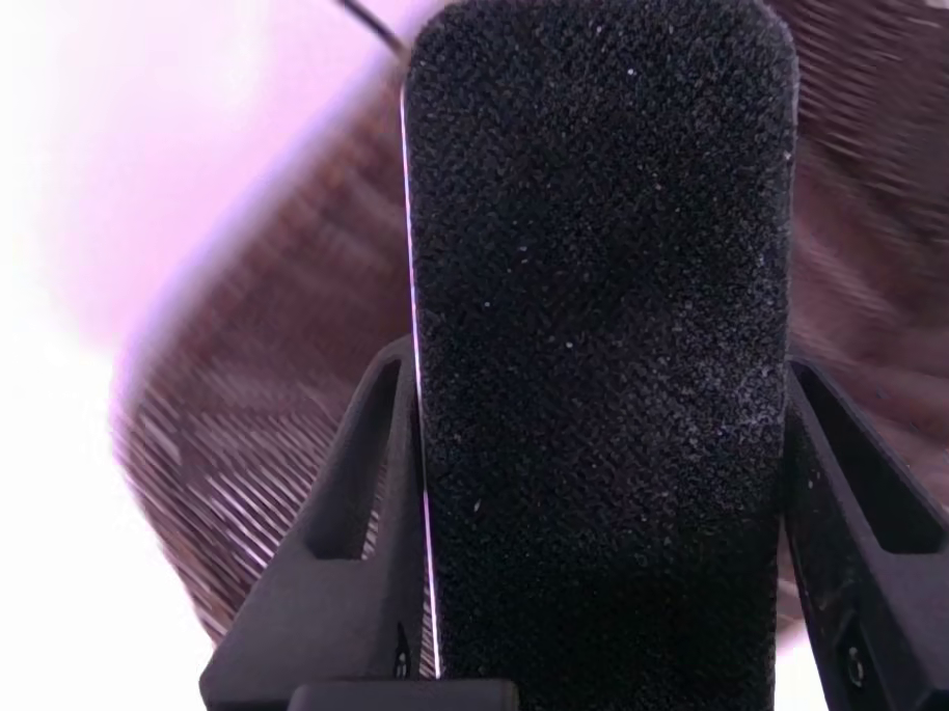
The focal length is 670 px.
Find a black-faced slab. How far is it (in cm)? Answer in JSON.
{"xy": [603, 312], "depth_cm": 9.7}
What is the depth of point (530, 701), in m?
0.109
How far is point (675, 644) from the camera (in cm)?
10.7
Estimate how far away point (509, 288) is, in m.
0.096
